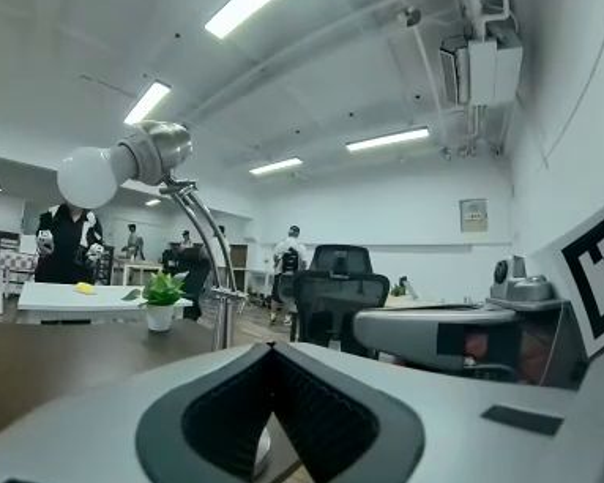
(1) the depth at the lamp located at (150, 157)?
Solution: Close to 16cm.
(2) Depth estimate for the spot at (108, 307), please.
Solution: Approximately 87cm.
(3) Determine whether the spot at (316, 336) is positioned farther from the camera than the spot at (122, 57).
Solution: No
